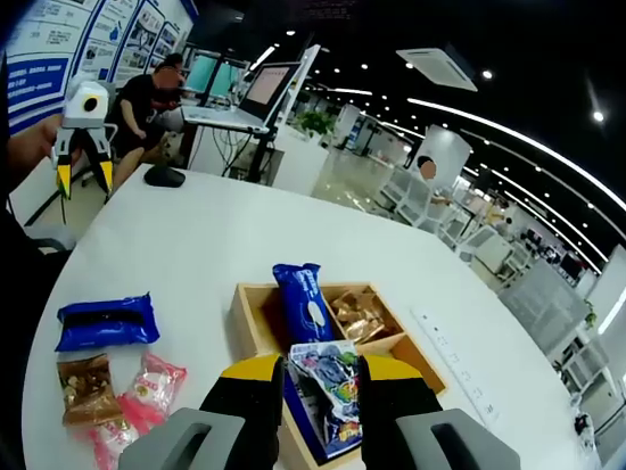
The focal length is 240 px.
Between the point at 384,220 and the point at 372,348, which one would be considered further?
the point at 384,220

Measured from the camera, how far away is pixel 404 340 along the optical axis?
27.8cm

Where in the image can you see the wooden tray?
[253, 318]

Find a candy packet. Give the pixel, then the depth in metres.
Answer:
(329,393), 0.146 metres

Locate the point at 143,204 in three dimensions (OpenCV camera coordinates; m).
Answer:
(-0.315, -0.061, 0.365)

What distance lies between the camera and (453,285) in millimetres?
612

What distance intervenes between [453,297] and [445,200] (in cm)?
306.6

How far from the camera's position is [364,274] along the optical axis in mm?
466

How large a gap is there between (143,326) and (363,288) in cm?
29.4

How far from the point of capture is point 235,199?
1.718ft

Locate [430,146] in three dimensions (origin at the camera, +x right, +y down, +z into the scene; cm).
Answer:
(252.6, -196.1, 451.3)

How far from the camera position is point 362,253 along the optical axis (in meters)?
0.543

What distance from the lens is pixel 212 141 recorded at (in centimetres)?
150.0

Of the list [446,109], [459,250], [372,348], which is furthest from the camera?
[446,109]

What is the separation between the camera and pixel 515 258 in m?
3.629

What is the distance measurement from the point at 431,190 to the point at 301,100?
3.938 metres

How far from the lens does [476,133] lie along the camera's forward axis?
13.038ft

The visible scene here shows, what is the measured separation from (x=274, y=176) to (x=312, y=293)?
1899mm

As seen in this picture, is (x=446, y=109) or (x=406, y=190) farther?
(x=446, y=109)
